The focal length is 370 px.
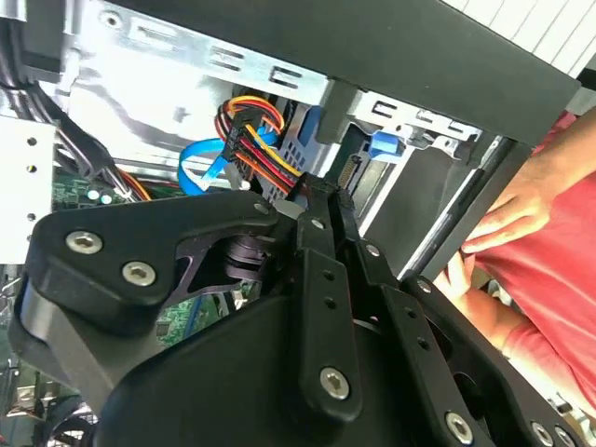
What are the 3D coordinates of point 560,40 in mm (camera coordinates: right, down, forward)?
(285, -196, 395)

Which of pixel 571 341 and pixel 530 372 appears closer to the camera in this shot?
pixel 571 341

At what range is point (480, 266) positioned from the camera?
814 millimetres

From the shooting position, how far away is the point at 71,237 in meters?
0.069

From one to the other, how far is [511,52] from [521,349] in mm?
763

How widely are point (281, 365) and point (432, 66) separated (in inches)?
5.04

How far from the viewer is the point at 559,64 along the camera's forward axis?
415 mm

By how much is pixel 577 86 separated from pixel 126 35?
8.08 inches

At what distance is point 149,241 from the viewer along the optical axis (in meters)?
0.078

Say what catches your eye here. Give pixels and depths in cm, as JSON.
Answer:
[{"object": "case", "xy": [533, 91], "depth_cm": 17.2}]

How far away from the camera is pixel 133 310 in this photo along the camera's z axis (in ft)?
0.211

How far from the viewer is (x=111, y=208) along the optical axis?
8.1 cm

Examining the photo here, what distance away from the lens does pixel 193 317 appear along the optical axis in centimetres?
40.9

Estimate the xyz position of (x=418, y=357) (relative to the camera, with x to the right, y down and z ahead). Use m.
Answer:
(0.026, 0.029, 0.077)

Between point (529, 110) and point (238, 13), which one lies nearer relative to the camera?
point (238, 13)

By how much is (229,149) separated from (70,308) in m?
0.129

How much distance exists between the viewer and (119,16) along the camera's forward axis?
3.95 inches

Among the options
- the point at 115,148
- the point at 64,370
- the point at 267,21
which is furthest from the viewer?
the point at 115,148
